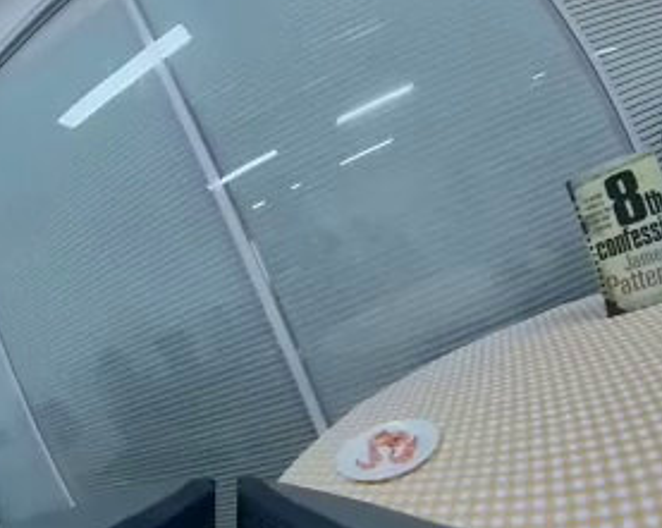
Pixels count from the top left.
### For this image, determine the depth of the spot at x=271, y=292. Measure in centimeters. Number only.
95.5

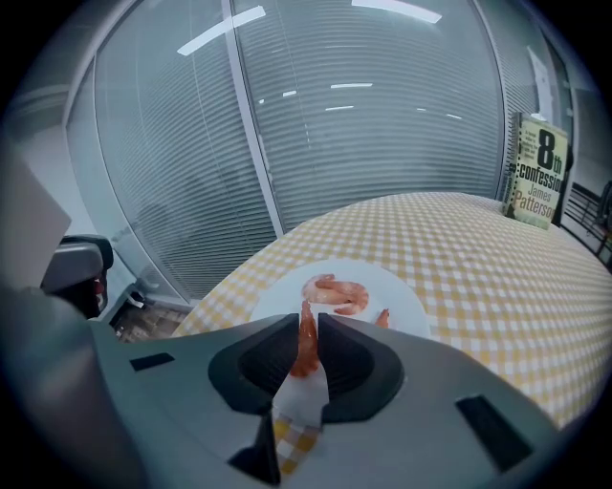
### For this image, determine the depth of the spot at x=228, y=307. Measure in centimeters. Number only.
15.4

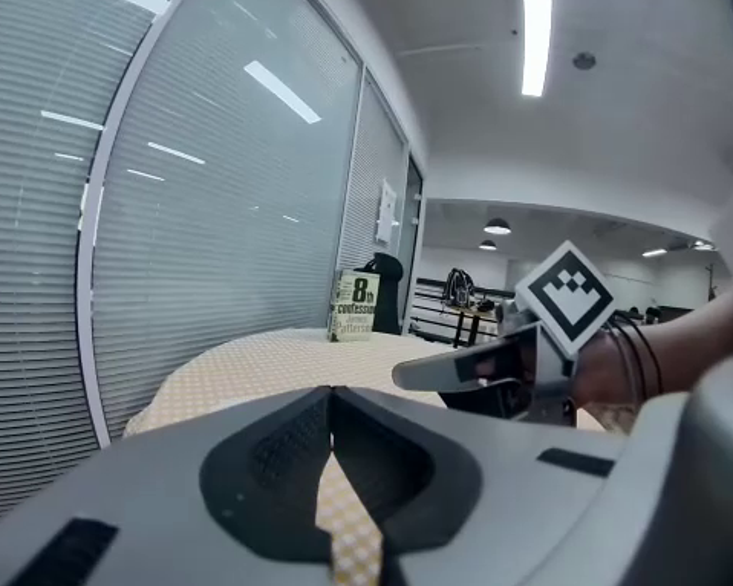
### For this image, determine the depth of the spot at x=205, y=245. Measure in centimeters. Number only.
57.7

